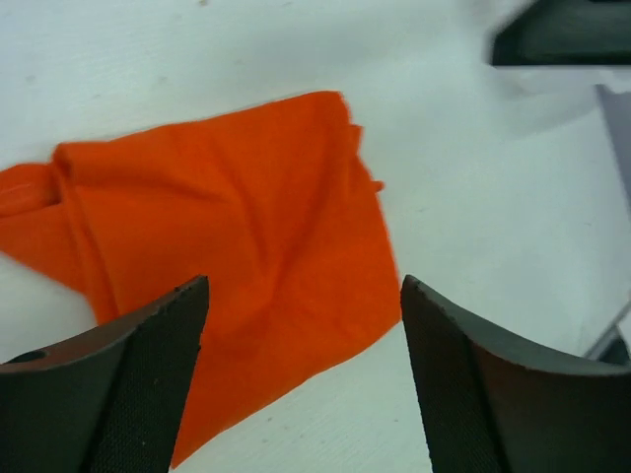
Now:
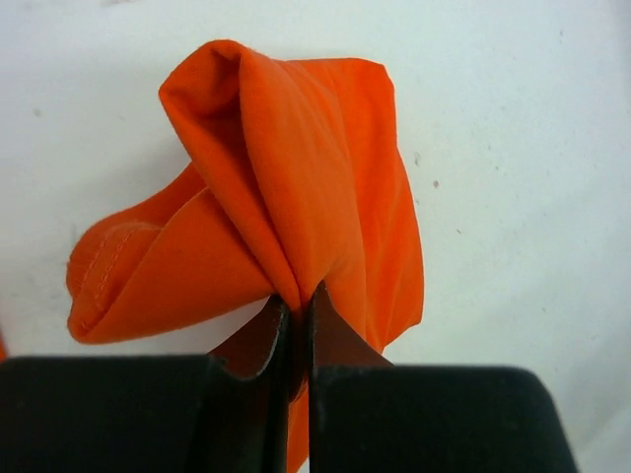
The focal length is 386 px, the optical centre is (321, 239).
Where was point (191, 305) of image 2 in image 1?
moved
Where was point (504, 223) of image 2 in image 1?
[304, 65]
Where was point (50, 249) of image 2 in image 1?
out of view
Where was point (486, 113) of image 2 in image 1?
out of view
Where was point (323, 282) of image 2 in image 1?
moved
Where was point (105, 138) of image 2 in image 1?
out of view
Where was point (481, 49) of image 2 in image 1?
out of view
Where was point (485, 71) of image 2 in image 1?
out of view
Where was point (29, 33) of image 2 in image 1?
out of view
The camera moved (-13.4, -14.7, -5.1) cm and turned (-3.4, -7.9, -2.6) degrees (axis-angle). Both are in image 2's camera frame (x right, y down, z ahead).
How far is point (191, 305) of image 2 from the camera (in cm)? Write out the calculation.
Match in image 1: it moved, so can't triangulate
Estimated depth ≈ 12.2 cm
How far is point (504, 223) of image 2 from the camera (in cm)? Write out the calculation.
Match in image 1: (304, 65)
Lens distortion: small
With the camera's turn undone = (304, 65) rotated by (3.4, 7.9, 2.6) degrees = (366, 36)
Shift in y = 36 − 223 = -187 px
Pixels from centre = 36 − 239 = -203 px
Depth = (focal length × move down − pixels from centre × move ahead) / shift = (386 × (-14.7) − (-203) × (-5.1)) / (-187) = (-5674.2 − 1035.3) / (-187) = -6709.5 / (-187) = 35.9 cm
